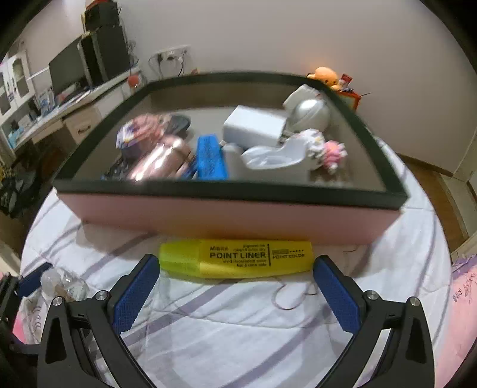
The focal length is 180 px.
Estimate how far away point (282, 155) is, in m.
0.104
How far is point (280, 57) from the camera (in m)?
0.818
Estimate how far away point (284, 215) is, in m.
0.087
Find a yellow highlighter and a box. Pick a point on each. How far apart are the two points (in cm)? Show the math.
Yellow highlighter: pixel (219, 259), depth ≈ 10.6 cm
Box: pixel (351, 212), depth ≈ 7.9 cm
Offset across the image ≈ 7.4 cm
Depth offset = 10.6 - 7.9 = 2.7 cm
Distance = √(offset across the image² + depth offset²) = √(7.4² + 2.7²) = 7.9 cm
